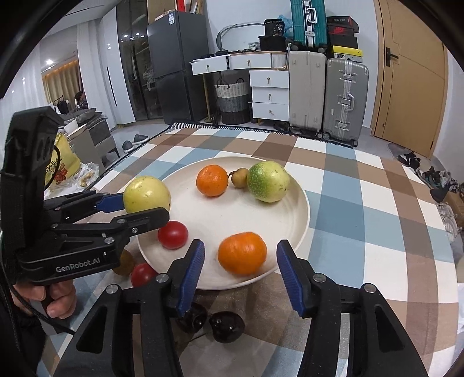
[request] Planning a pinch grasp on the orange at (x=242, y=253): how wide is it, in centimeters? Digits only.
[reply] 4.6
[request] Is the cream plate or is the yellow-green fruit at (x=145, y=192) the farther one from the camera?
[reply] cream plate
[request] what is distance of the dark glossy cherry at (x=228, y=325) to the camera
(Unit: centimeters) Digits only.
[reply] 12.0
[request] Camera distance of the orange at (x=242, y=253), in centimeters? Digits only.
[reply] 15.2
